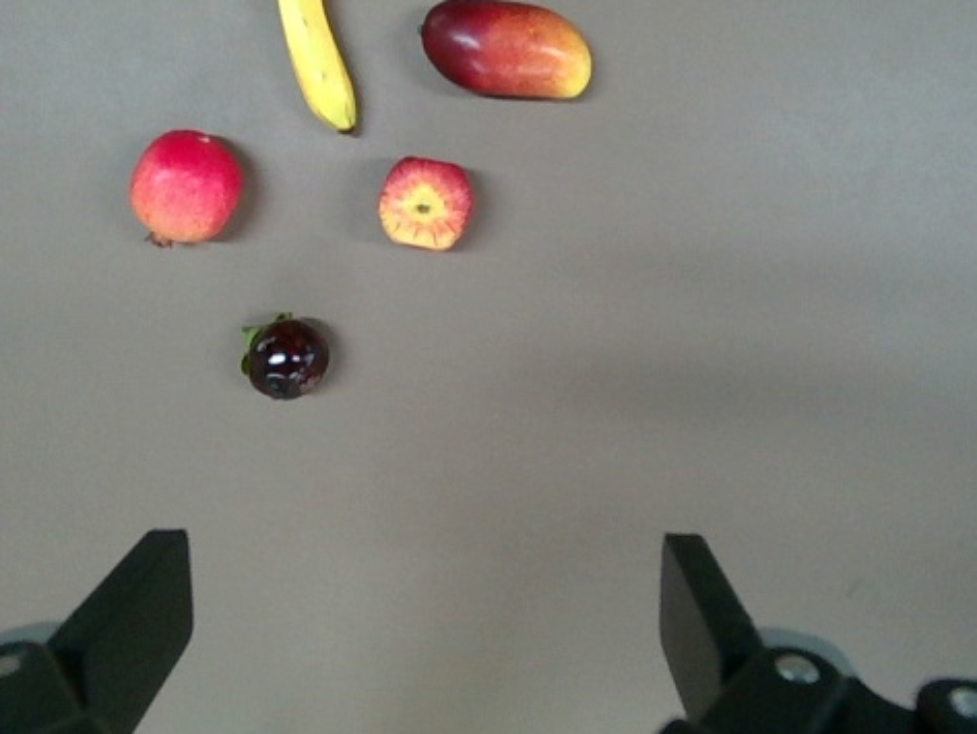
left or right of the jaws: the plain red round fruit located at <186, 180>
Left.
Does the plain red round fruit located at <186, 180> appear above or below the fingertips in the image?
Above.
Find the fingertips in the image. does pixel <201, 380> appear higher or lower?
Higher.
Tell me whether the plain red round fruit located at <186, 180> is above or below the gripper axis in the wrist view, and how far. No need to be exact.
Up by 9 cm.
